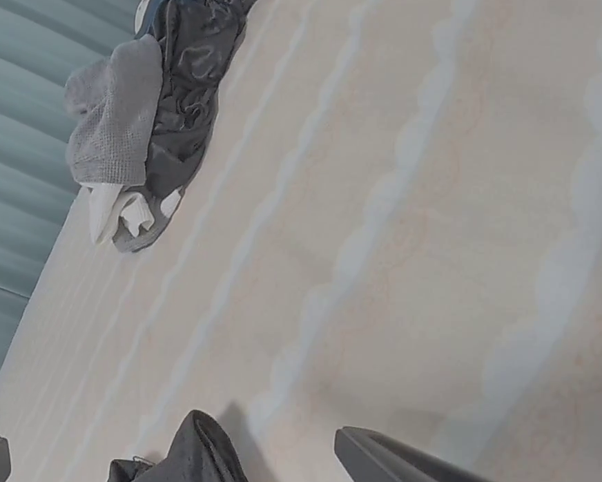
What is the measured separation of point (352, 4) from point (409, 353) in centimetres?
22.8

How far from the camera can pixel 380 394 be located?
0.124 metres

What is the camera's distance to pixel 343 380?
0.445 feet

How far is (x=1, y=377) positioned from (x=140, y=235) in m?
1.228

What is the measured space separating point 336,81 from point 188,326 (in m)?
0.180

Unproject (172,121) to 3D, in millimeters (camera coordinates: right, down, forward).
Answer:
(-113, -114, 312)

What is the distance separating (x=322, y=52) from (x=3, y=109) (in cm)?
149.0

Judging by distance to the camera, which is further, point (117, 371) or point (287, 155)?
point (117, 371)

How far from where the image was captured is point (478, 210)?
0.420 ft

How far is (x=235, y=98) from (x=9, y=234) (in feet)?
4.954

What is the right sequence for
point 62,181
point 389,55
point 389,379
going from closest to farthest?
1. point 389,379
2. point 389,55
3. point 62,181

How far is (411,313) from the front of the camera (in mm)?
130

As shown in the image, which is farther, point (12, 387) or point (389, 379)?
point (12, 387)

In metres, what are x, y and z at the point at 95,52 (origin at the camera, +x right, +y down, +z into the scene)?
(-0.773, -0.798, 1.206)

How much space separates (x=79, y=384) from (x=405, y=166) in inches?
14.95

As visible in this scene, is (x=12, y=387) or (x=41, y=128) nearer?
(x=12, y=387)

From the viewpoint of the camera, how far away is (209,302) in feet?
0.719

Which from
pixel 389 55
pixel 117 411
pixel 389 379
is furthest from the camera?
pixel 117 411

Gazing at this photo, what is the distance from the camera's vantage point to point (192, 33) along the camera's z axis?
0.361 metres

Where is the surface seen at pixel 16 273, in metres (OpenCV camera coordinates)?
(-1.290, 0.143, 1.300)

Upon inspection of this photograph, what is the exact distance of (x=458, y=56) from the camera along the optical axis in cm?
15.7

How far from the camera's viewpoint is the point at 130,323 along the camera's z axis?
29.3 centimetres

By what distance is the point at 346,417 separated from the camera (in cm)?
12.7
